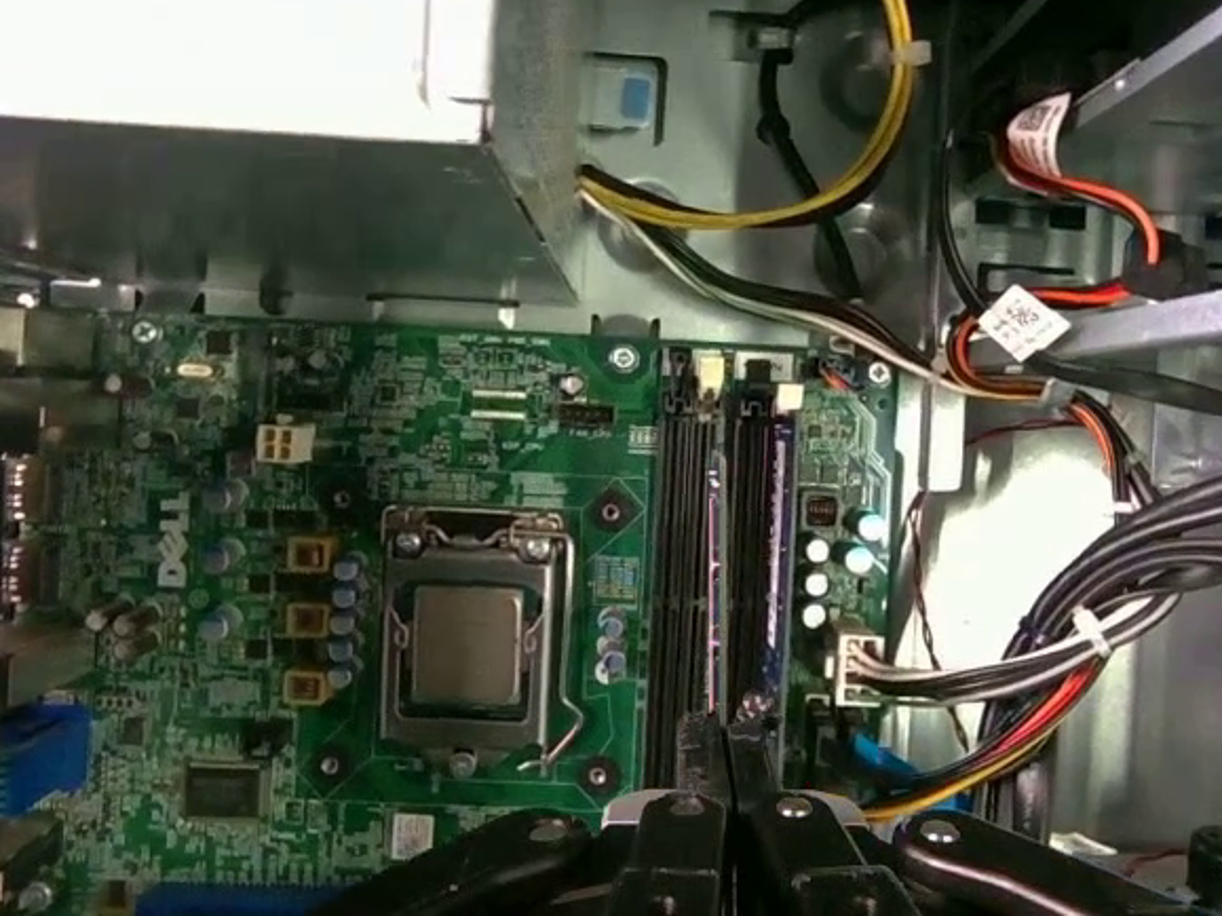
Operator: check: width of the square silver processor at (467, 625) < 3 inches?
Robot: Yep.
